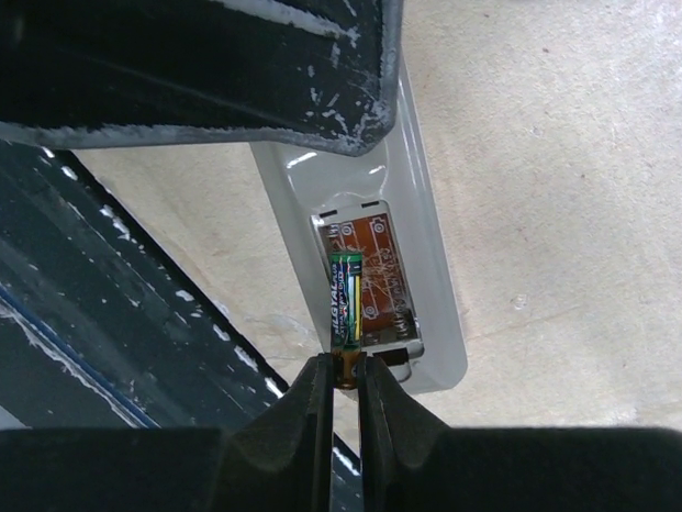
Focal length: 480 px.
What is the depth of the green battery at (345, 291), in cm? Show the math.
Real size ≈ 2.9 cm
Endpoints: (345, 253), (345, 349)
Apparent size = 349 - 253 = 96 px
Distance from the camera = focal length · real size / apparent size = 480 · 2.9 / 96 = 14.5 cm
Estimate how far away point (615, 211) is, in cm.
15.4
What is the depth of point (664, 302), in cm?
16.7
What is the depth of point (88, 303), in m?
0.186
